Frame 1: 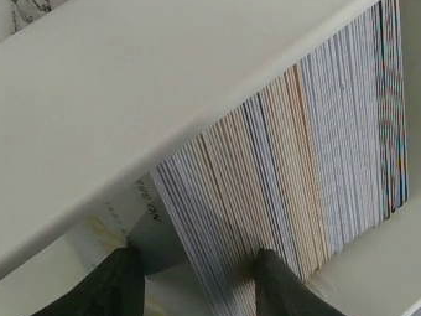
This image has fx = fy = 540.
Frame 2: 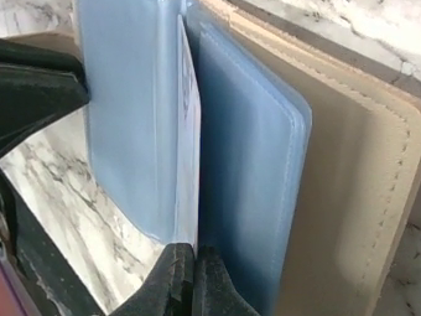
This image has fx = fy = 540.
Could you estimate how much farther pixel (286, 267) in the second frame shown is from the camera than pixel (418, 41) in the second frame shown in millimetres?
about 41 mm

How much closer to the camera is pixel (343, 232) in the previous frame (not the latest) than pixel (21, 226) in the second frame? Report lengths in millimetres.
278 mm

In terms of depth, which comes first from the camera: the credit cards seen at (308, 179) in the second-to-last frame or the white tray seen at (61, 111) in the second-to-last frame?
the white tray

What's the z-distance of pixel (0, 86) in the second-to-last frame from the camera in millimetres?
about 115 mm

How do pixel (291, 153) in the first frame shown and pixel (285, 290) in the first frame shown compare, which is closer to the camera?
pixel (285, 290) in the first frame shown

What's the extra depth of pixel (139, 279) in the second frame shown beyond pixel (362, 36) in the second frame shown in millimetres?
about 144 mm

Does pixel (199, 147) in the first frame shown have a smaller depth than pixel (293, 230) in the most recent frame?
yes

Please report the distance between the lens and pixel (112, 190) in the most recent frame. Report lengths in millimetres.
about 222 mm

